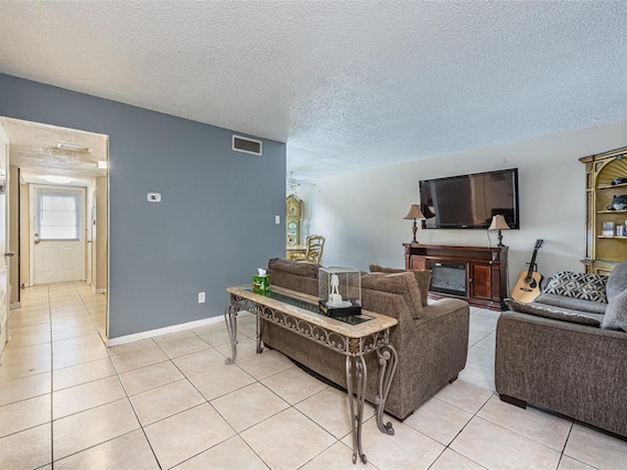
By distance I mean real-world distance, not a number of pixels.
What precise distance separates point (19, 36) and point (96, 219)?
391cm

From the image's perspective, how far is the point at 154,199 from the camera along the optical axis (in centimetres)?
320

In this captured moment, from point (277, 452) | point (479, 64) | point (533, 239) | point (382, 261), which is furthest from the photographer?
point (382, 261)

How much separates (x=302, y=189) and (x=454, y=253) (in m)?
4.22

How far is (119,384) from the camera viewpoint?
7.29 ft

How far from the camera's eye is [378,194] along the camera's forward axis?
19.9 feet

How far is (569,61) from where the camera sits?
2.24 m

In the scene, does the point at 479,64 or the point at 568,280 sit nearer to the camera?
the point at 479,64

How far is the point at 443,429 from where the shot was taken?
1743mm

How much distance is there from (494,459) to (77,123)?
12.9 ft

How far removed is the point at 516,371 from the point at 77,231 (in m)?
7.75

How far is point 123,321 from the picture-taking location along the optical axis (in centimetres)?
301

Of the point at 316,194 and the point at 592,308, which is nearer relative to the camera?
the point at 592,308

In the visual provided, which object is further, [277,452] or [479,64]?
[479,64]

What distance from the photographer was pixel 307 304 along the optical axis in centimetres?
199

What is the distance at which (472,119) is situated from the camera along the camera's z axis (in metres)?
3.43

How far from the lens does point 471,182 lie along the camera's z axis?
4552mm

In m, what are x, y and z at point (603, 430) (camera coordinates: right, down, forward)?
(1.64, 1.11, 1.71)

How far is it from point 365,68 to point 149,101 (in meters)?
2.11

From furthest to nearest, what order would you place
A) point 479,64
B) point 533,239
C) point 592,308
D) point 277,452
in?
point 533,239 → point 592,308 → point 479,64 → point 277,452

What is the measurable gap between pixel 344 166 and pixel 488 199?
105 inches

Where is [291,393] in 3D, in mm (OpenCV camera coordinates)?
(-158, 1121, 2116)

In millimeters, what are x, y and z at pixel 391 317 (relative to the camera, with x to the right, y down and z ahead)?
(450, 477, 1734)
